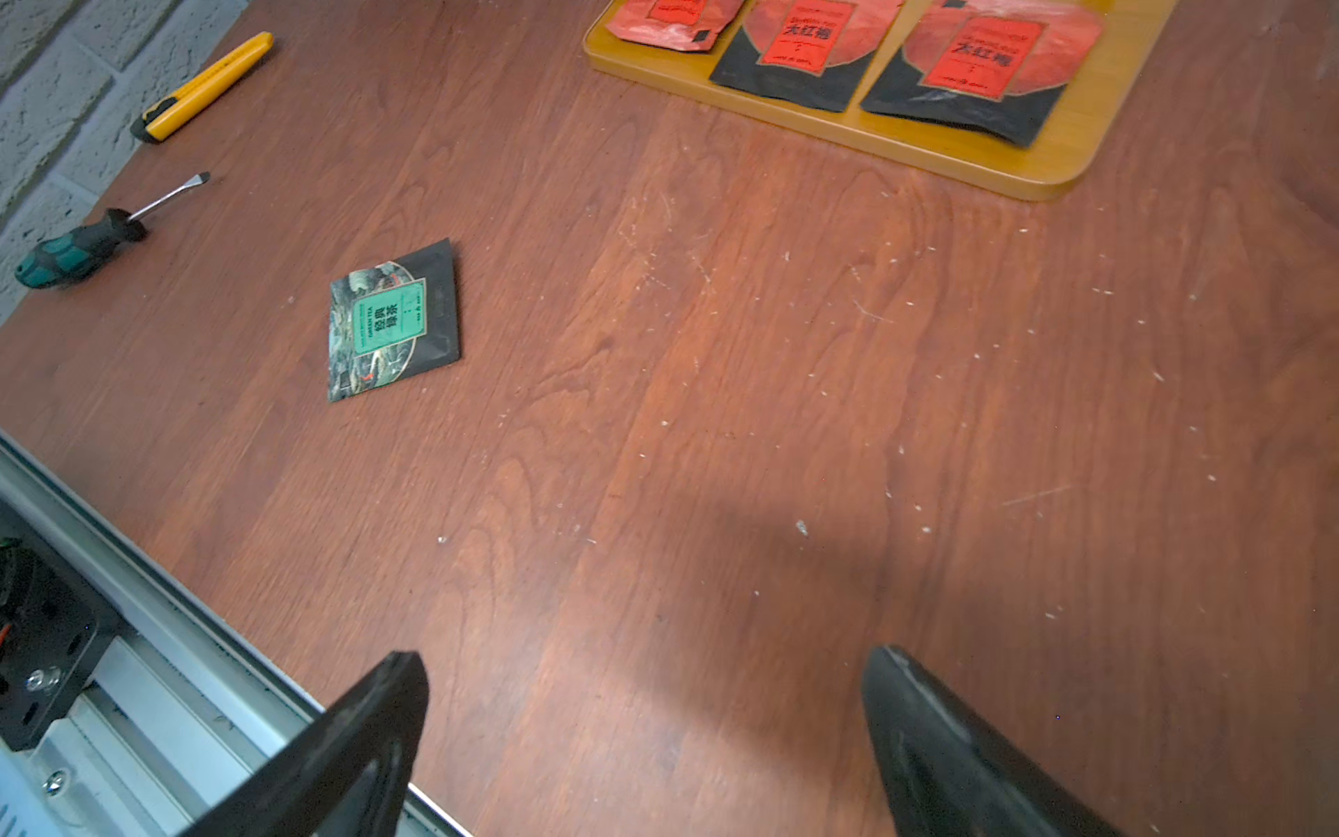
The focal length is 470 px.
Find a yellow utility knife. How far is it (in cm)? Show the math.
Location: (188, 100)
Endpoints: (138, 138), (271, 33)
Span in pixels = sqrt((271 - 138)**2 + (138 - 33)**2) = 169 px
Physical span ~ 15.5 cm
Depth = focal length * physical span / span in pixels = 470 * 15.5 / 169 = 43.1 cm
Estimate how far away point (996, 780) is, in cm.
6.2
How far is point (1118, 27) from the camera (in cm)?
22.9
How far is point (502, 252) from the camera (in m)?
0.29
